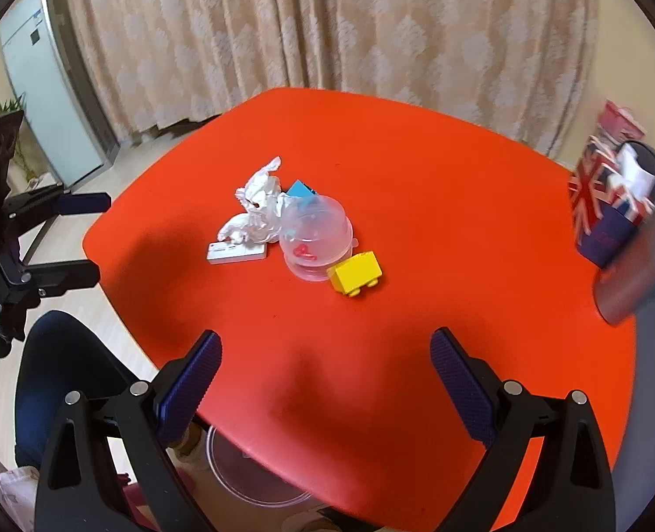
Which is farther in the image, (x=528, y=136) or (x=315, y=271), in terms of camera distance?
(x=528, y=136)

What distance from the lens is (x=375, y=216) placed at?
0.855 feet

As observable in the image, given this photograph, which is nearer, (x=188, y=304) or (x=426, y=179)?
(x=188, y=304)

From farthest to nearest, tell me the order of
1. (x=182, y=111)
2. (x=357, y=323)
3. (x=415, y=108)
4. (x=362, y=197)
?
(x=182, y=111)
(x=415, y=108)
(x=362, y=197)
(x=357, y=323)

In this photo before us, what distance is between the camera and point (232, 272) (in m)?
0.235

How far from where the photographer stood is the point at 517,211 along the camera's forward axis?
0.833 ft

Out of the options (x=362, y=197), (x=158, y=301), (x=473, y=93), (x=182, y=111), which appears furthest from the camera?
(x=182, y=111)

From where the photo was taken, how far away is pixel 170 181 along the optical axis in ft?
1.089

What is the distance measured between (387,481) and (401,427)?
1.62 inches

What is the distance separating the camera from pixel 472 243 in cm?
23.5

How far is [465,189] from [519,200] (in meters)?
0.077

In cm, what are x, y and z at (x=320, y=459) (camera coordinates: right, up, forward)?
(-0.5, -13.0, 14.6)

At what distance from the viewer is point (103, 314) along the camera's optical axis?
0.766 meters

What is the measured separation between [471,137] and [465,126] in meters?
0.037

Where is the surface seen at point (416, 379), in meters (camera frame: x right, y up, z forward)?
(0.063, -0.081, 0.173)

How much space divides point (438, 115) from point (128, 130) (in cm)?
201.2

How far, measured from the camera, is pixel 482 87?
782mm

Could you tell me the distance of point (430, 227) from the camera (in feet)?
0.817

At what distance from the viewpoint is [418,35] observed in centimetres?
68.9

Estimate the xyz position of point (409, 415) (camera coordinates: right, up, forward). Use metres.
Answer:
(0.056, -0.103, 0.159)

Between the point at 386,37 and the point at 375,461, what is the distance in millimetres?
1202

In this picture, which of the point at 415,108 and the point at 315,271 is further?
the point at 415,108

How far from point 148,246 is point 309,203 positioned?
0.203 metres
